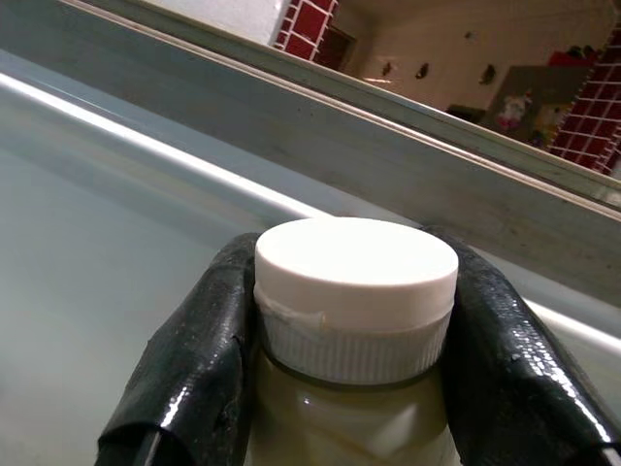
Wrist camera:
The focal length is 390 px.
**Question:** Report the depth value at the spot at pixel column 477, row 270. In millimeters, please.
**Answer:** The camera is separated from the spot at pixel column 477, row 270 by 76 millimeters.

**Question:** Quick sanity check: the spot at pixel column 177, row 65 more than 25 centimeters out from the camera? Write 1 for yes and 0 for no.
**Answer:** 0

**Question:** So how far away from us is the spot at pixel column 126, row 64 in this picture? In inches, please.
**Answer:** The z-distance from the camera to the spot at pixel column 126, row 64 is 5.4 inches.

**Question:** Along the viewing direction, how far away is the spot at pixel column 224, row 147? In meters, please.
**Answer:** The spot at pixel column 224, row 147 is at a depth of 0.128 meters.

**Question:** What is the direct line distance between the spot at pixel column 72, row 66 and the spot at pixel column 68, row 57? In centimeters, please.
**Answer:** A straight line from the spot at pixel column 72, row 66 to the spot at pixel column 68, row 57 would be 0.4 centimeters long.

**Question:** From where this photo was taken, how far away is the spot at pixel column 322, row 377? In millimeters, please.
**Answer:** The distance from the camera to the spot at pixel column 322, row 377 is 62 millimeters.

